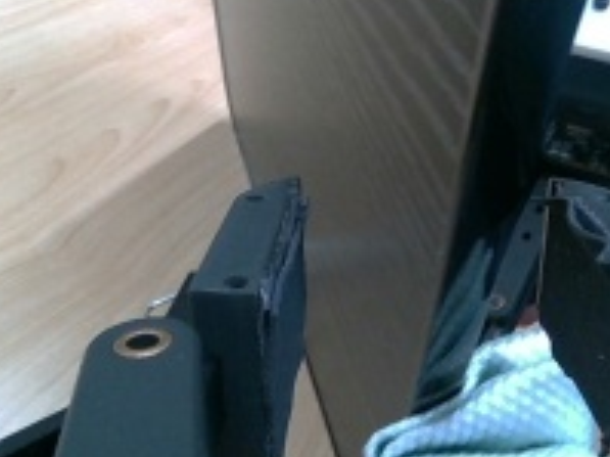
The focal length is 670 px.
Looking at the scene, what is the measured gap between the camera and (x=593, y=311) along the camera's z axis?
88 mm

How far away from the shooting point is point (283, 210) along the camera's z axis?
0.330 ft

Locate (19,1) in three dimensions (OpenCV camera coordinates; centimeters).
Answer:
(-19.8, -15.9, 48.1)

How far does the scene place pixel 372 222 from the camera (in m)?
0.163

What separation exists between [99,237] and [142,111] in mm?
113

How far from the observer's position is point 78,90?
0.431 meters

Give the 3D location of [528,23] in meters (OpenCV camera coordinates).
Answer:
(0.025, -0.023, 0.073)

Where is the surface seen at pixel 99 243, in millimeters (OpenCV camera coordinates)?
(-104, 8, 351)

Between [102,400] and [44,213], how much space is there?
311 millimetres

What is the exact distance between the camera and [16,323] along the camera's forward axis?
0.308 meters

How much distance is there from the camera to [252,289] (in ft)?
0.261

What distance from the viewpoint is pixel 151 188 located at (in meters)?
0.390

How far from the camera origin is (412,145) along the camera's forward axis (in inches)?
4.38

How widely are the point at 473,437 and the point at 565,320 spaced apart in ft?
0.166

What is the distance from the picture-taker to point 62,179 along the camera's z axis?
1.232ft

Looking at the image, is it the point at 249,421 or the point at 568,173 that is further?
the point at 568,173

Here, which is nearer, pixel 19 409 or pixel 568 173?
pixel 568 173

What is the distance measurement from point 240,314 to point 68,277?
27.5 cm

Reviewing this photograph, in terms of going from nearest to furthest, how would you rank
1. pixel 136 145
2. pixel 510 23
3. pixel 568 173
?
pixel 510 23 < pixel 568 173 < pixel 136 145

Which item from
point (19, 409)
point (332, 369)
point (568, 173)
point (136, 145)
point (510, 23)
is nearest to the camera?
point (510, 23)

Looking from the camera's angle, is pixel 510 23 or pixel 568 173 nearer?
pixel 510 23

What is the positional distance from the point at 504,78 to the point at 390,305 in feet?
0.299
